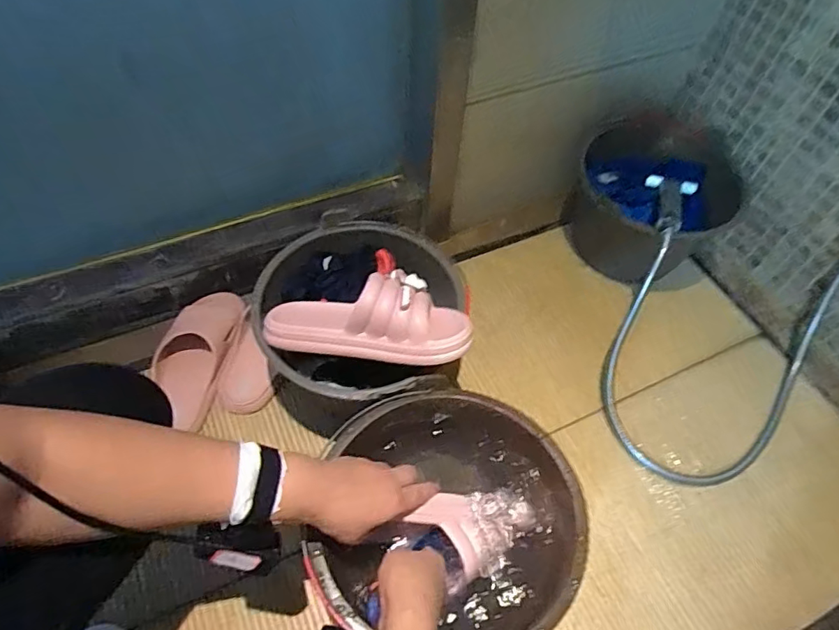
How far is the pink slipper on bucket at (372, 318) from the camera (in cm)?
62.9
